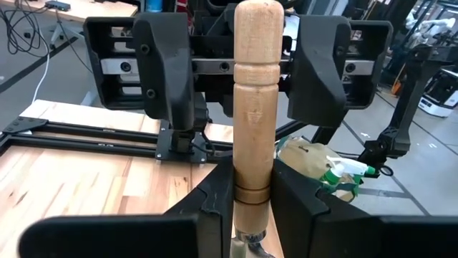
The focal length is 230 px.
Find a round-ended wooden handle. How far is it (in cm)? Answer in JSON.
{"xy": [258, 21], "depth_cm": 7.4}
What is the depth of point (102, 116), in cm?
64.3
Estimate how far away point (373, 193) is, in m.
2.094
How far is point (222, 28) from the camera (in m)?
0.152
